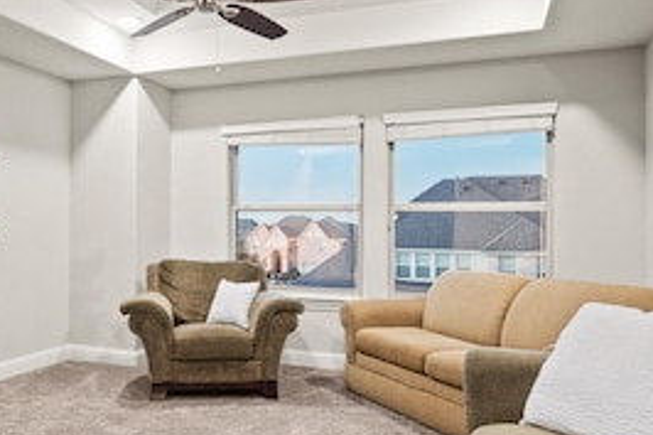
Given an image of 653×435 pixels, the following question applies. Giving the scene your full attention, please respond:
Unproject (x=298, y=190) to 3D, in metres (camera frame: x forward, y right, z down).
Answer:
(5.77, -0.28, -0.22)

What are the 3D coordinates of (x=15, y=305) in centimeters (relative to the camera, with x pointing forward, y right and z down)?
(473, -234, 66)

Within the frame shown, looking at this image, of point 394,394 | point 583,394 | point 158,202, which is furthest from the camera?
point 158,202

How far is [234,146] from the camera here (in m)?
5.80

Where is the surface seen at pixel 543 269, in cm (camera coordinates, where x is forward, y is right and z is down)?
(526, 151, 39)

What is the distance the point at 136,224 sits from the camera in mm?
5286

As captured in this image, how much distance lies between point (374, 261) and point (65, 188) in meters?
2.60

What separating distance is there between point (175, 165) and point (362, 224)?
1.72 meters

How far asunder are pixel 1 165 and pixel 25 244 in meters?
0.64

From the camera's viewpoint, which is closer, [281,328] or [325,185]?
[281,328]

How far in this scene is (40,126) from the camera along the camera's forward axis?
5.06m

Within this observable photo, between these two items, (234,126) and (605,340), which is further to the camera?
(234,126)

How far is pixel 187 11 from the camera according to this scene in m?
3.21

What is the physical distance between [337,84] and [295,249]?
4.59 ft

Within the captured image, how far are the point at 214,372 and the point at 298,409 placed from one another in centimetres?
59

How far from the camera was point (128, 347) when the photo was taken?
17.2ft

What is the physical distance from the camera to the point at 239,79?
5570 mm

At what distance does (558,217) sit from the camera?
517cm

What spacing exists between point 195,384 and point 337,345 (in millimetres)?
1499

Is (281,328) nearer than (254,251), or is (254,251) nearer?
(281,328)

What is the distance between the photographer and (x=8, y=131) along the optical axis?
468 centimetres

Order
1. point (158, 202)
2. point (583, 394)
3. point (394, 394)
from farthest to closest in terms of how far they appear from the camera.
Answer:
point (158, 202) > point (394, 394) > point (583, 394)

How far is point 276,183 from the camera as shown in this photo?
5812 millimetres
